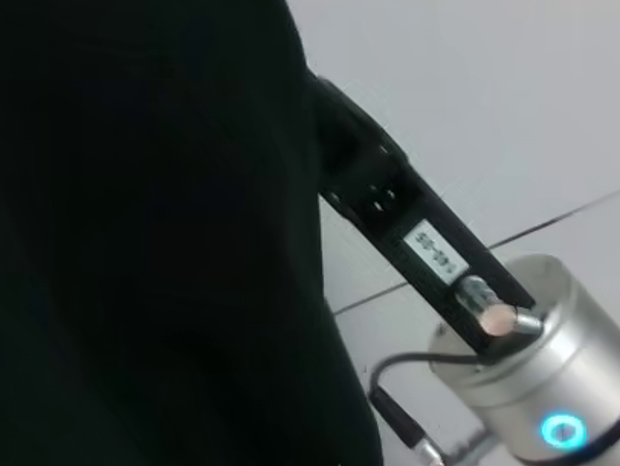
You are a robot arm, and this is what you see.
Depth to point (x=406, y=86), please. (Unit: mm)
I'd say 762 mm.
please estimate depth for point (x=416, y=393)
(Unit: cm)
Around 74.4 cm.
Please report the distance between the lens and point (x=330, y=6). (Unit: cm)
Point (x=330, y=6) sits about 78.4 cm away.
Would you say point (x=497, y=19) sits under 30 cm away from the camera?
No
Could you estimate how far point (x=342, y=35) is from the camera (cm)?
The depth is 77.9 cm.
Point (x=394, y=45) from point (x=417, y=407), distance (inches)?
Just about 11.5 in.
